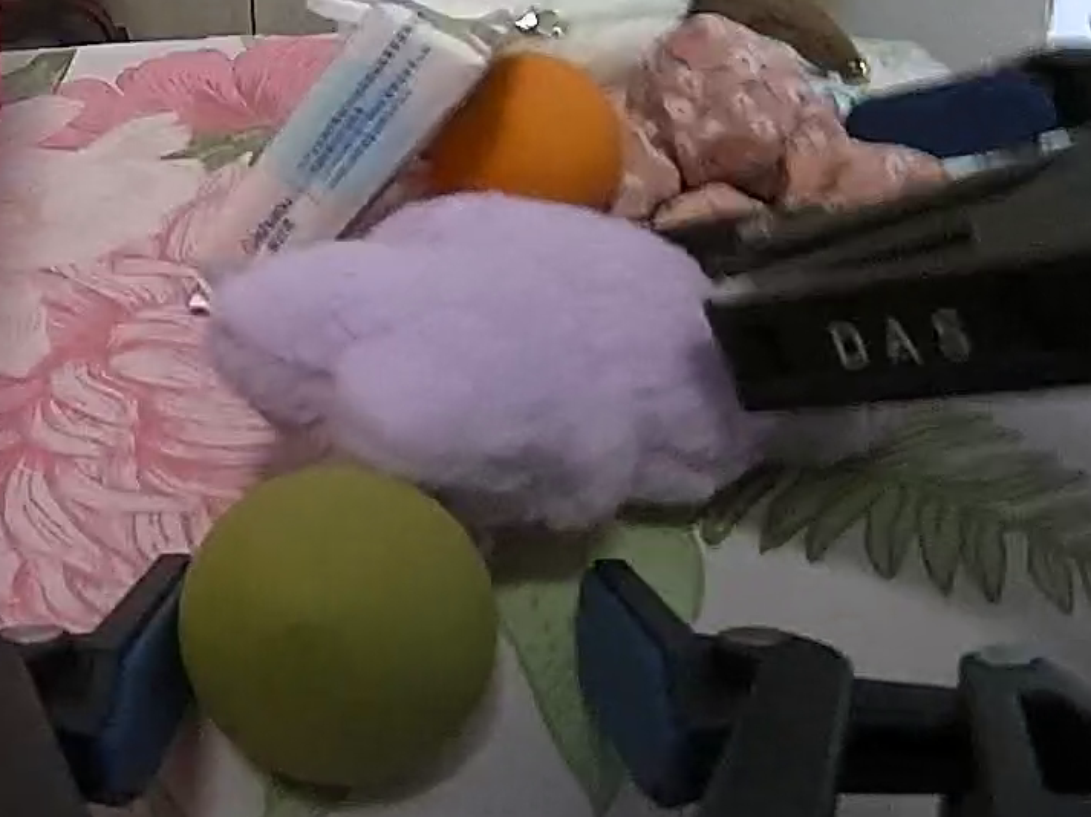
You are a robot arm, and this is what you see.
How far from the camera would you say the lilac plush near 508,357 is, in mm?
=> 151
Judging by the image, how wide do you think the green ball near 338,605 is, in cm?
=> 3.6
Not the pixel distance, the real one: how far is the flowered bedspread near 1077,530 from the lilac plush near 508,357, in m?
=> 0.119
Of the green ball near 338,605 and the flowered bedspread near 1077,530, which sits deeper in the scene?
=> flowered bedspread
